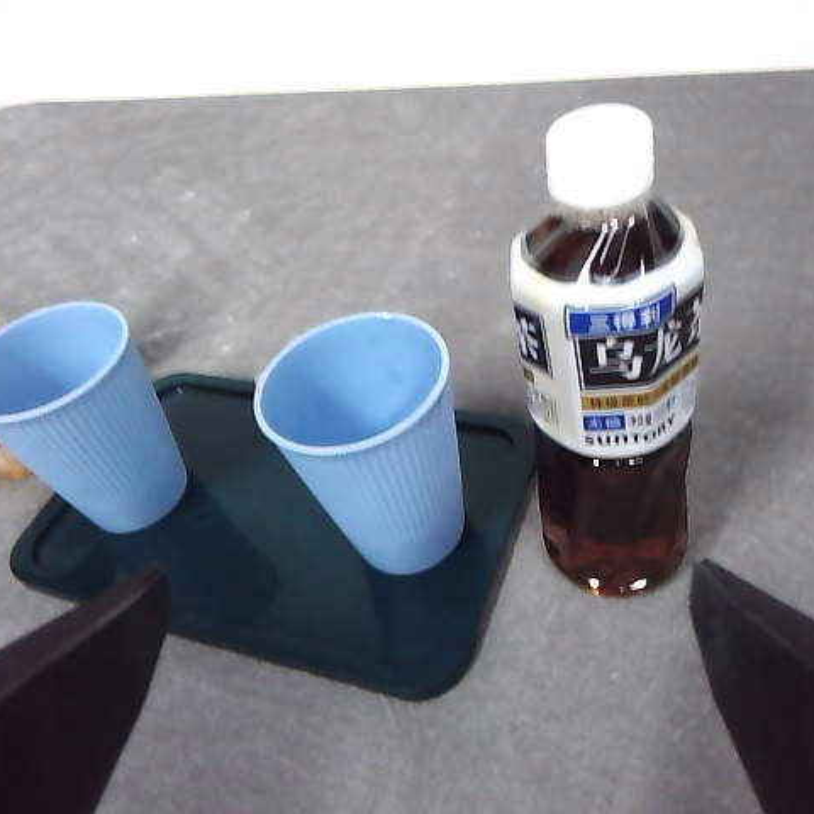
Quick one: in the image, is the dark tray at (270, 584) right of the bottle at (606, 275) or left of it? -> left
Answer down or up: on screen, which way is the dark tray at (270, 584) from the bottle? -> down
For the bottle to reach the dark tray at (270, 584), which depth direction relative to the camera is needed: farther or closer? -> farther
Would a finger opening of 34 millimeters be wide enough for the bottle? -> no
